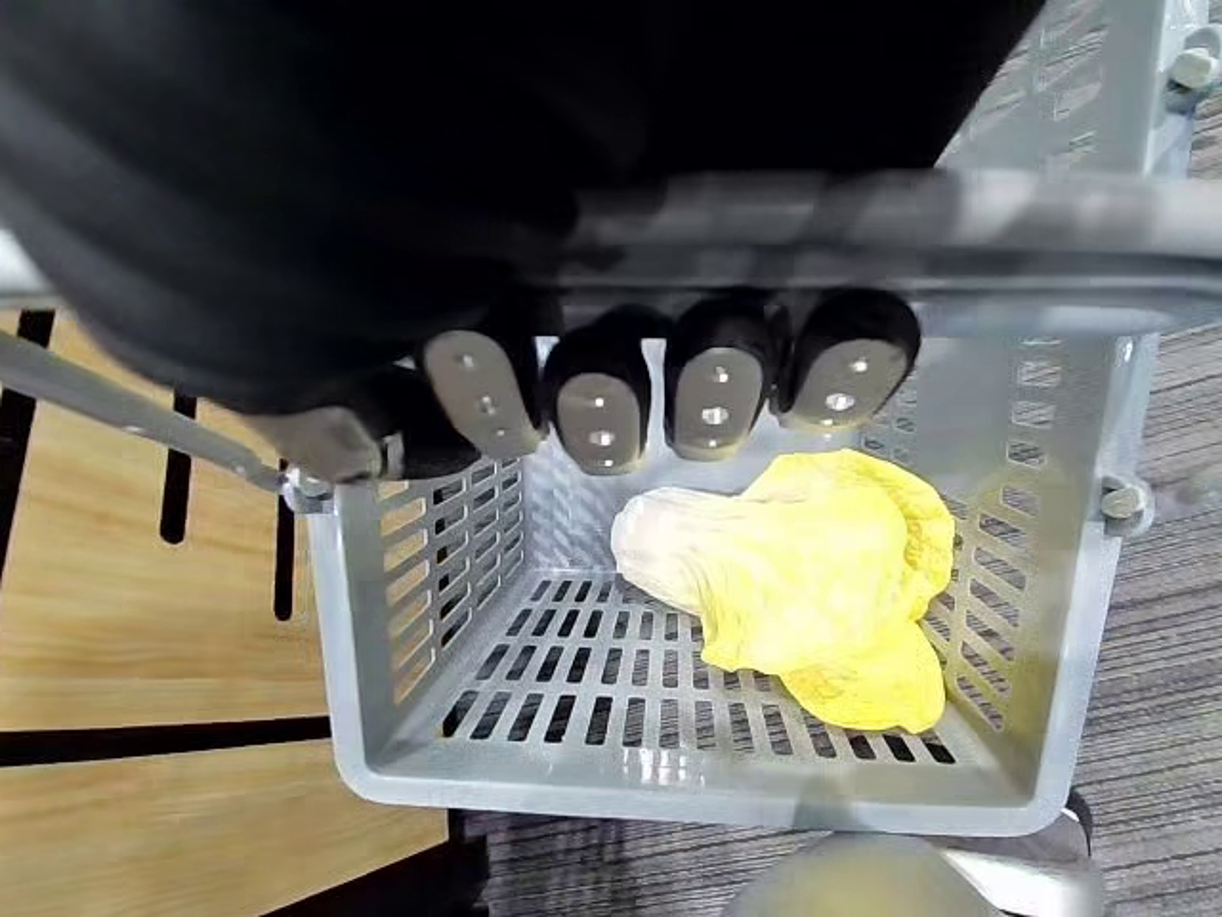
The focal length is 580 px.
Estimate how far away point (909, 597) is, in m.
0.276
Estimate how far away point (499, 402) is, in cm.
8.4
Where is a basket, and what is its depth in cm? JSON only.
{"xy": [503, 677], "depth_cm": 28.8}
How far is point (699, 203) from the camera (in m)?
0.063
